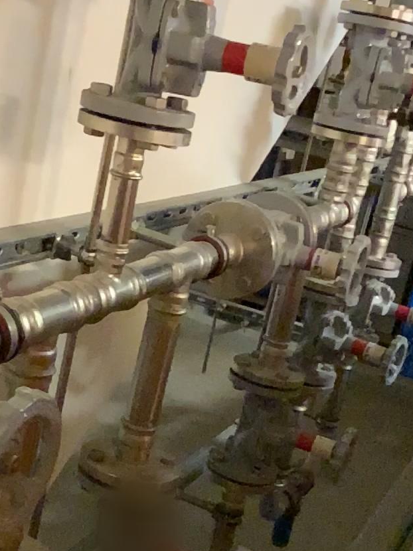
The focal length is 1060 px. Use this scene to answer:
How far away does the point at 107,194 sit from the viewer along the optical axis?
1570 mm

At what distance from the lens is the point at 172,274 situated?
4.97 feet

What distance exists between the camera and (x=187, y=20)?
1.25m

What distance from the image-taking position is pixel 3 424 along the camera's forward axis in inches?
32.8

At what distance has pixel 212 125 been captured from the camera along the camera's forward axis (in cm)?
217

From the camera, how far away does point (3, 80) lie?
4.49 ft

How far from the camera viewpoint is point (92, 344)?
1.87 metres

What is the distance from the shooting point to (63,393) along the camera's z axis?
65.9 inches
